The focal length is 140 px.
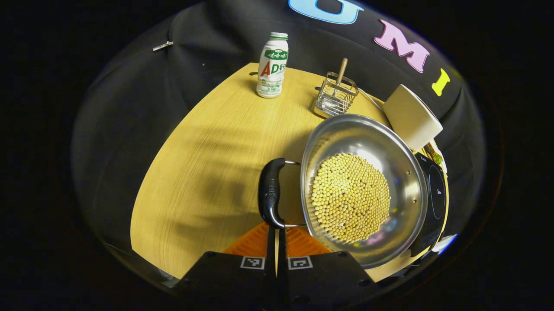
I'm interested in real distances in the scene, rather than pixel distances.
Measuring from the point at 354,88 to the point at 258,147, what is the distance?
281 mm

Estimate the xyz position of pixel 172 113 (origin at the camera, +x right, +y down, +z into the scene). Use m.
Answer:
(-0.532, -0.253, 0.499)

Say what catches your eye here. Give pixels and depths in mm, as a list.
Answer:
- pot [364,190]: 220 mm

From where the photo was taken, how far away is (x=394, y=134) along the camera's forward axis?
0.219m

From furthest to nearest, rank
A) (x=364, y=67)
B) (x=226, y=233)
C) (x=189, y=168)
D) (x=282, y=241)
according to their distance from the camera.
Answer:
(x=364, y=67)
(x=189, y=168)
(x=226, y=233)
(x=282, y=241)

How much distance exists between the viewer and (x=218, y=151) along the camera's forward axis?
218mm

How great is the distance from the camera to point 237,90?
32.0 cm

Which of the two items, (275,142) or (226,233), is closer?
(226,233)

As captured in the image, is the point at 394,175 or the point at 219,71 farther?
the point at 219,71

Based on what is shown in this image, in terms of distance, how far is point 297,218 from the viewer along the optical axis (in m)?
0.184

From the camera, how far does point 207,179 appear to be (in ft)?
0.624

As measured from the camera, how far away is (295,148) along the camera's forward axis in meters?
0.252

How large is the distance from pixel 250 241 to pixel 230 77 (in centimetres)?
47.6

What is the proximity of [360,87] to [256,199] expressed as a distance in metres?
0.753

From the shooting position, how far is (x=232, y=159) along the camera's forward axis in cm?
21.7

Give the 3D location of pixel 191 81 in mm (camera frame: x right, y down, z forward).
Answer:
(-438, -429, 479)

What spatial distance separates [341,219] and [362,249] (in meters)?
0.081

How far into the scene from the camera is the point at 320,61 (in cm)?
47.0
